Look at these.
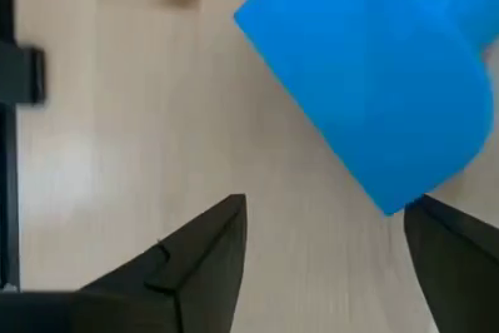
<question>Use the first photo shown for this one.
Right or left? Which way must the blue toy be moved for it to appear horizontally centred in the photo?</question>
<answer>left</answer>
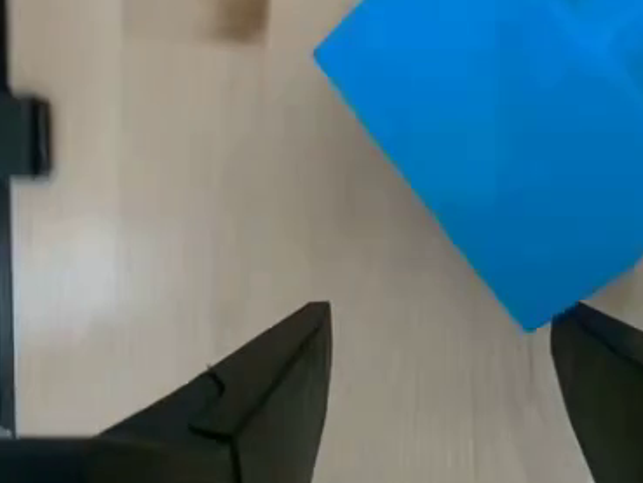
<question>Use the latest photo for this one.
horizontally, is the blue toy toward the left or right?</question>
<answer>right</answer>
